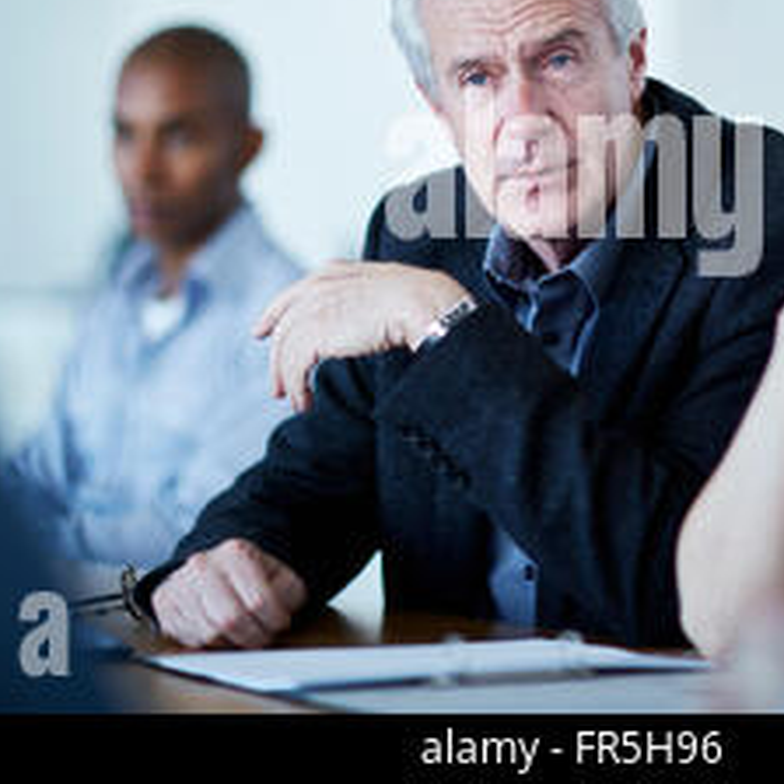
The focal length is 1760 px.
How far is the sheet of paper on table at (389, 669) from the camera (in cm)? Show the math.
Endpoints: (185, 677), (674, 655)
Actual size: about 34.1 cm
Size in the image = sqrt((674 - 185)^2 + (677 - 655)^2) = 489 px
Distance from the camera = focal length * actual size / size in the image = 1760 * 34.1 / 489 = 122.7 cm
